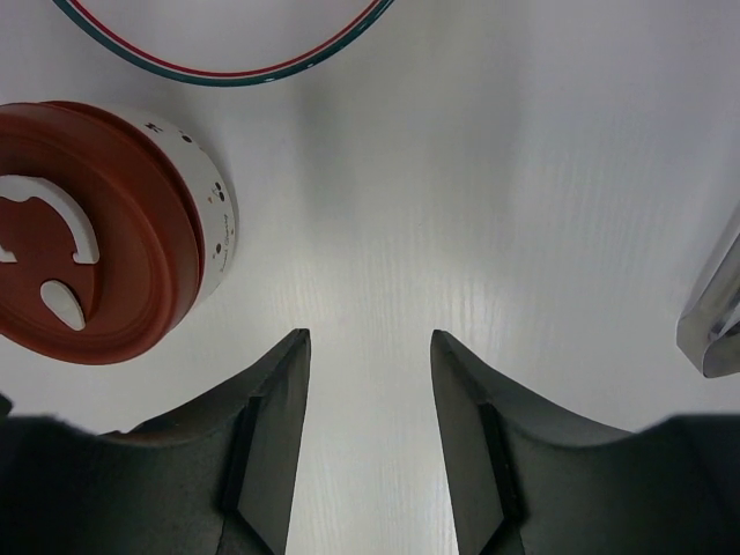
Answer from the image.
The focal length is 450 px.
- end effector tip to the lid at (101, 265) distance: 120 mm
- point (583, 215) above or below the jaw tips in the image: above
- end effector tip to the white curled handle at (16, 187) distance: 147 mm
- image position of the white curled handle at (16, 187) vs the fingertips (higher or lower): higher
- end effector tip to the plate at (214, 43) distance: 152 mm
